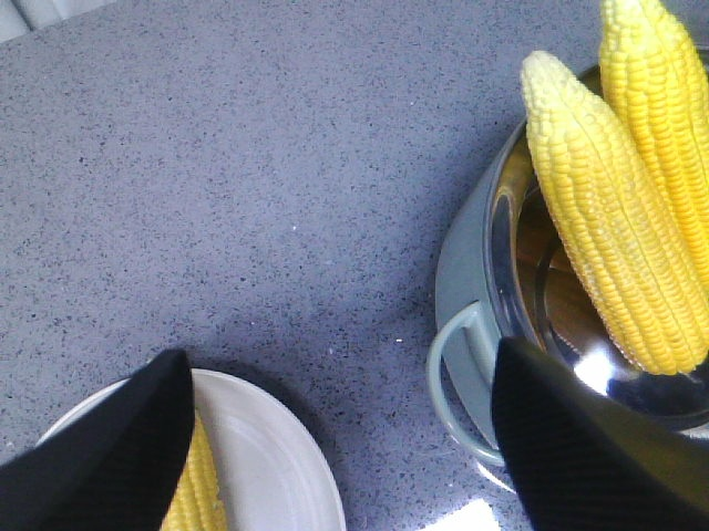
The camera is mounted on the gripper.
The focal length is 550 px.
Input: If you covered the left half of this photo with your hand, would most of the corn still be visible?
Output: yes
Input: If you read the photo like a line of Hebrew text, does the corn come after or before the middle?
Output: before
